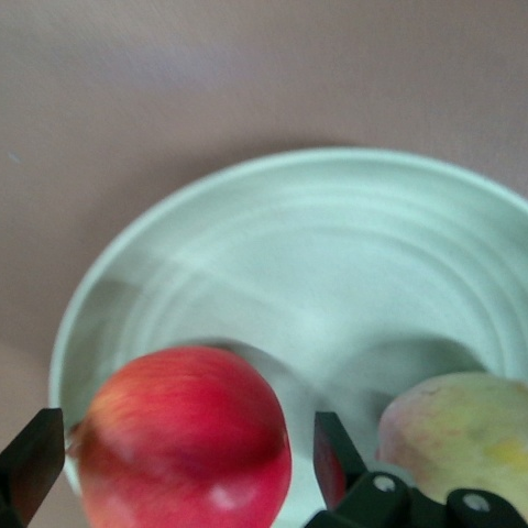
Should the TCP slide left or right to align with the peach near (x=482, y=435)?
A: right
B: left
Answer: A
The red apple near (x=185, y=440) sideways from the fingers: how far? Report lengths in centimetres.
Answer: 0.1 centimeters left.
